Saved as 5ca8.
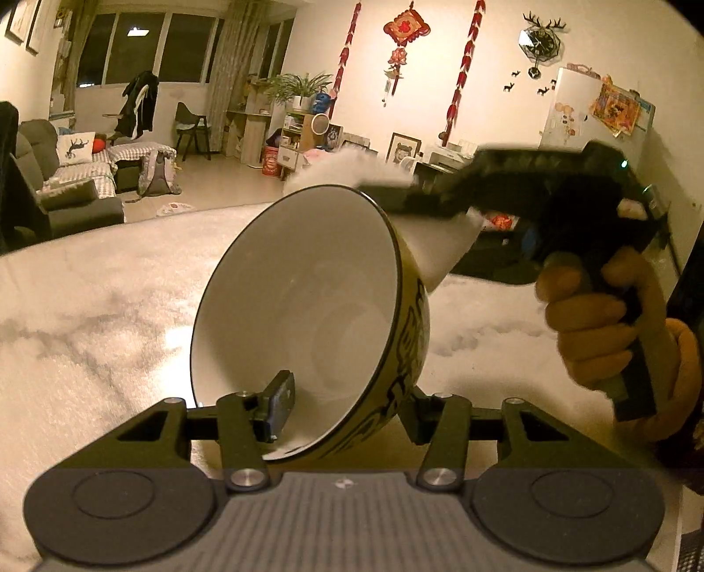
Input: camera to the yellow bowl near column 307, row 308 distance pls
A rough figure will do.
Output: ~0.15 m
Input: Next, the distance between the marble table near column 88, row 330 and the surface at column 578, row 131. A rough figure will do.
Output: ~1.97 m
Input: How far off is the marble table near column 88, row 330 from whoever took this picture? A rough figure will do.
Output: ~0.16 m
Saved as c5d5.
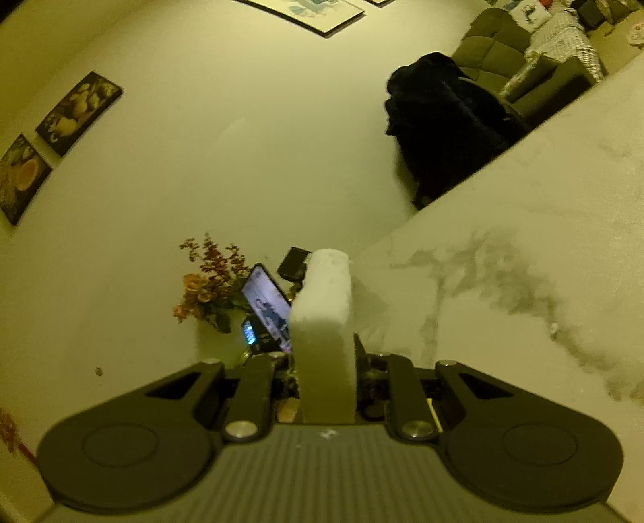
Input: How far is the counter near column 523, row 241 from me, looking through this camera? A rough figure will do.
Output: ~0.21 m
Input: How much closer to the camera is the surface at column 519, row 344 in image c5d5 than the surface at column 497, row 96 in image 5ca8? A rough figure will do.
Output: 1.81 m
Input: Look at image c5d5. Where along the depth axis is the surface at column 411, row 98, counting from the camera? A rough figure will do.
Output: ~0.84 m
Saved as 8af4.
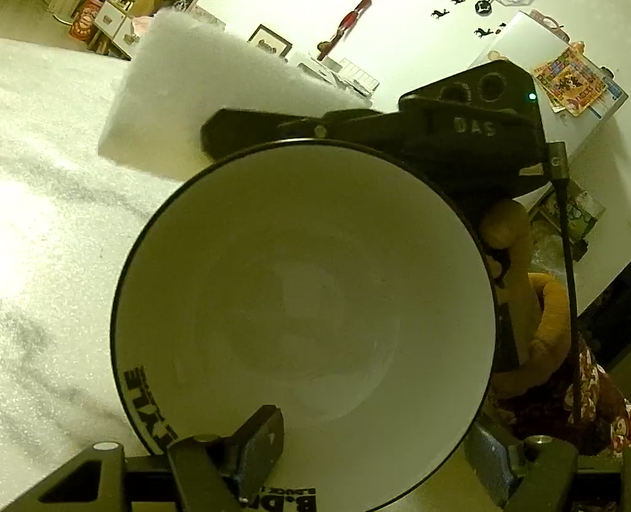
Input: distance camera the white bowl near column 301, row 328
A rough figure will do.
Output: ~0.14 m
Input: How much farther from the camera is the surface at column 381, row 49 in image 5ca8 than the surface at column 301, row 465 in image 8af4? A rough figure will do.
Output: 2.44 m
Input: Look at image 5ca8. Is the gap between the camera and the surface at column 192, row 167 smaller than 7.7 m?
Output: Yes
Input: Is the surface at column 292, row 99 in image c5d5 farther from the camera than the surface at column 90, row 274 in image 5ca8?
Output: Yes
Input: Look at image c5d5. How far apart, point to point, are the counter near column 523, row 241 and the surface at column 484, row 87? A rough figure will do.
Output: ~0.83 m
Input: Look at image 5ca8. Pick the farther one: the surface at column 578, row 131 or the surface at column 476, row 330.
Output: The surface at column 578, row 131
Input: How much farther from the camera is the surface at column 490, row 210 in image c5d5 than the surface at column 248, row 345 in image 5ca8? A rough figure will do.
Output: 0.15 m
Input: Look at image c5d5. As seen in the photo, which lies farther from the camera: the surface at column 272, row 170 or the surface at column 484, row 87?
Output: The surface at column 272, row 170
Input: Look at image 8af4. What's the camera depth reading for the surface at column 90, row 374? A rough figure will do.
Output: ~0.14 m
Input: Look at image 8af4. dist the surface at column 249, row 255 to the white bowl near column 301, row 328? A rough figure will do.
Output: ~0.03 m
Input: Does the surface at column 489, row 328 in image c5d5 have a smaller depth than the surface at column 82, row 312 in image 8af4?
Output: No
